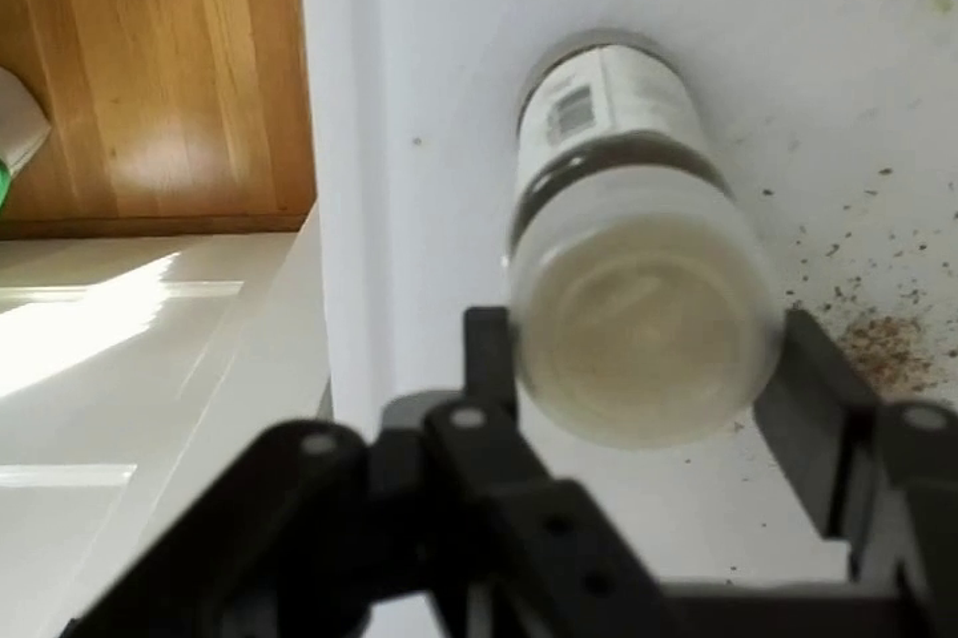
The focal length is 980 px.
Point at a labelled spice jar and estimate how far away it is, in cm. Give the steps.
Pixel: (639, 269)
Opposite edges: (509, 255), (746, 222)
Size in the image = sqrt((746 - 509)^2 + (255 - 222)^2) = 239 px
Real size: about 3.9 cm
Distance from the camera = focal length * real size / size in the image = 980 * 3.9 / 239 = 16.0 cm
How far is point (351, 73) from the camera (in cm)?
26.2
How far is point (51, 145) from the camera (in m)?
1.356
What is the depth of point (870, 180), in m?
0.263
